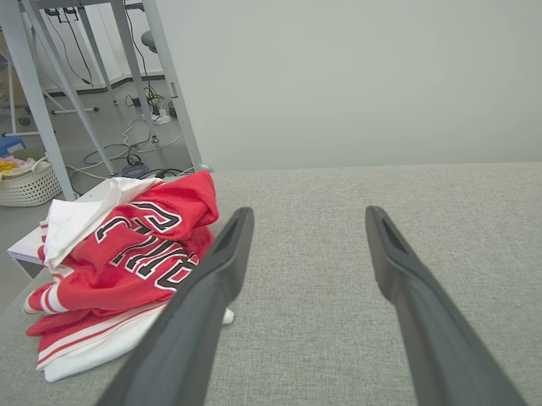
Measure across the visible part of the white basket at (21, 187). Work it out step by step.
Physical span ≈ 12.1 cm
Edge pixels: (16, 176), (31, 206)
Apparent span = √((31 − 16)² + (206 − 176)²) = 34 px
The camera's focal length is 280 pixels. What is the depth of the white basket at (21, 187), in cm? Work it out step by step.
Distance = focal length × physical span ÷ apparent span = 280 × 12.1 ÷ 34 = 99.6 cm
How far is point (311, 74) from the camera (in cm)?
59.8
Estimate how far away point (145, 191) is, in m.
0.288
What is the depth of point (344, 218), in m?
0.341
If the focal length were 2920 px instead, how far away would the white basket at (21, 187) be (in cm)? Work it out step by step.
Distance = focal length × physical span ÷ apparent span = 2920 × 12.1 ÷ 34 = 1039.2 cm
